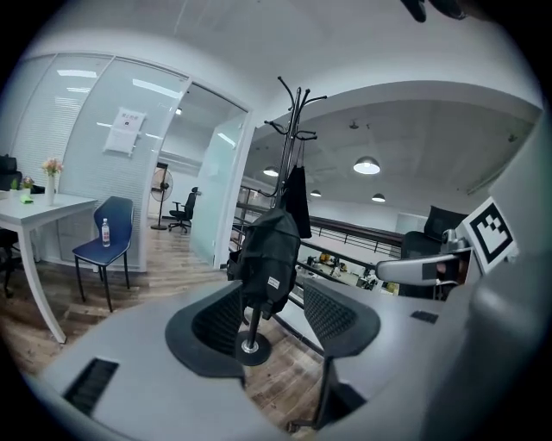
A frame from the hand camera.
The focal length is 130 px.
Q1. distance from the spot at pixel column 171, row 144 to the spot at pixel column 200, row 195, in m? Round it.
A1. 2.14m.

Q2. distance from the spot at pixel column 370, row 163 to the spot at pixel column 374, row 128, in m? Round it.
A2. 1.16m.

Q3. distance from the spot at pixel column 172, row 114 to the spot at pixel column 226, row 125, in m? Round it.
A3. 1.01m.

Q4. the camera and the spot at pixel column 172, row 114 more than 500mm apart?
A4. Yes.

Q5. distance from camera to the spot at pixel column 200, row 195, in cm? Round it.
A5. 197cm.

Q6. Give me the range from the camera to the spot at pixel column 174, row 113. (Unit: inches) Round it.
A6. 37in.

